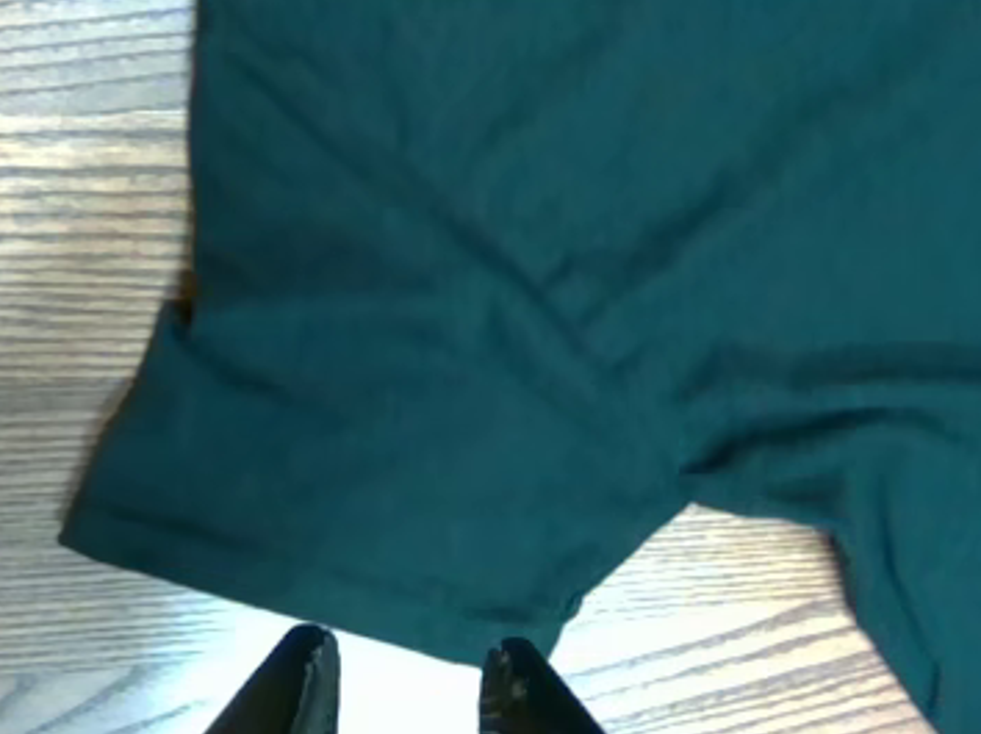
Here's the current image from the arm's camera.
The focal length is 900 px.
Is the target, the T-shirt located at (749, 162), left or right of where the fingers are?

Hmm, right.

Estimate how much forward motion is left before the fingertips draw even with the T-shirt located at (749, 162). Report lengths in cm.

Roughly 19.8 cm.

